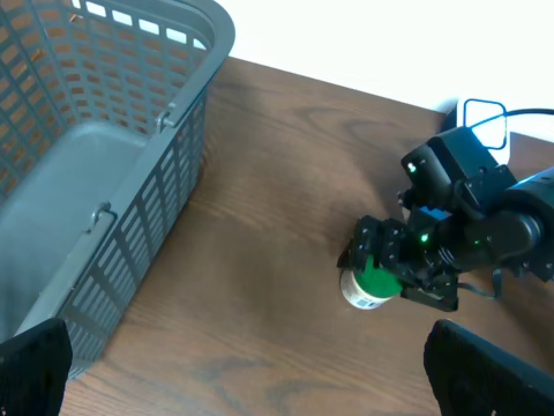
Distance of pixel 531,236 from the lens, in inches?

about 10.9 in

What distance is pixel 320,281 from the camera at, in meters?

about 0.547 m

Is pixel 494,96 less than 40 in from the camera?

yes

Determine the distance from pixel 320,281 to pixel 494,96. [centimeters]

about 46.8 cm

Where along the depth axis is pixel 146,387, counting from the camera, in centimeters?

about 44.7 cm

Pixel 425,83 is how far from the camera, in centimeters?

about 70.8 cm

